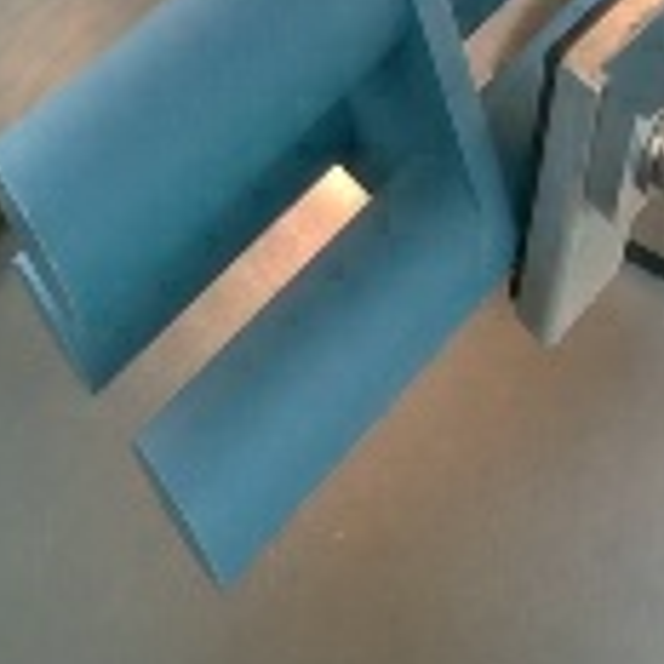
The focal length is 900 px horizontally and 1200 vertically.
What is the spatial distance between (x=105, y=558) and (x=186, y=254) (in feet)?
0.45

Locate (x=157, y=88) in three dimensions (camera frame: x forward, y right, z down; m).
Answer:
(0.101, -0.019, -0.020)

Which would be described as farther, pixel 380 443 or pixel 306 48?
pixel 380 443

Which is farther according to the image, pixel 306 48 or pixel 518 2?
pixel 518 2

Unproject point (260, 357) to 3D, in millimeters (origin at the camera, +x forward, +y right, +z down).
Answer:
(107, -8, 2)

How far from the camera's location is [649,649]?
210mm

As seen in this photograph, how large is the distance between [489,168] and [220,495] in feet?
0.16

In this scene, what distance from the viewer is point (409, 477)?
23.4 cm

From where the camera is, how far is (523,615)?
0.22m

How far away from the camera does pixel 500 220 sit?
0.12 m

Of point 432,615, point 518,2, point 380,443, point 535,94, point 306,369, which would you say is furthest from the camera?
point 518,2

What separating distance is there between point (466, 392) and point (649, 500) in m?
0.05

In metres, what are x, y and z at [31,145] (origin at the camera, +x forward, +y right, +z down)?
(0.097, -0.032, -0.015)

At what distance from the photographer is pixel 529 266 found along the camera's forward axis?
12.3 cm

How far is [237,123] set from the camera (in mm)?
104

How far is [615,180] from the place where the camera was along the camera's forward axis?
0.351 ft

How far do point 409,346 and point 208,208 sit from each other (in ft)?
0.09

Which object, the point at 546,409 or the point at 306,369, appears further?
the point at 546,409

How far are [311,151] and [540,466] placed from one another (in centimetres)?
13.8

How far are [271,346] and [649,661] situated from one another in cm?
14.2

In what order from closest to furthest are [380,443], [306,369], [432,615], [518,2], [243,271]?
[306,369] → [432,615] → [380,443] → [243,271] → [518,2]

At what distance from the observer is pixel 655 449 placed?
0.24m

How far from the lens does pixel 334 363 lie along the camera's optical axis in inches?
4.28
